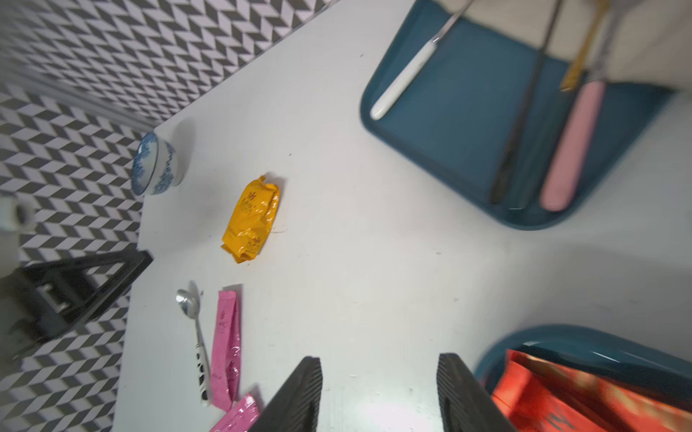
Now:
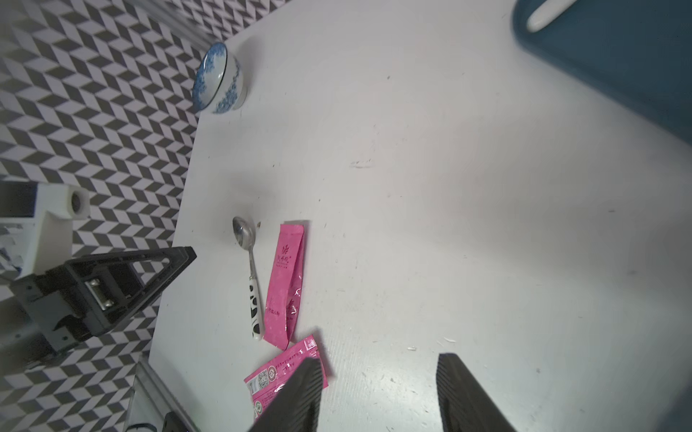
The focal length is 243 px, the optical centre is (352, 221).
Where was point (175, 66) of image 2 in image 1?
[116, 151]
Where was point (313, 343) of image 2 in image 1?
[251, 400]
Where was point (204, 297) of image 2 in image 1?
[158, 372]
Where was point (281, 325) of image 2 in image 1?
[223, 388]
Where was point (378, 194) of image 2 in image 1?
[290, 255]
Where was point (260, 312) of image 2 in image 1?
[208, 378]
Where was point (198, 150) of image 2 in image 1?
[146, 224]
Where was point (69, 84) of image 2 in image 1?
[4, 189]
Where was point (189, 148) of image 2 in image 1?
[138, 223]
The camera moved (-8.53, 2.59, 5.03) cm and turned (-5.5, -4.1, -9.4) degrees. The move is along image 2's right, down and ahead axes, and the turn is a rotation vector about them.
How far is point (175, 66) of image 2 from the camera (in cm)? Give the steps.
Same point in image 1: (116, 151)
Lens distortion: small, but non-square pixels can throw off triangulation
Depth: about 55.0 cm
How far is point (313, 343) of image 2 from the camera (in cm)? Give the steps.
Same point in image 1: (251, 400)
Lens distortion: small, but non-square pixels can throw off triangulation
Depth: about 26.9 cm
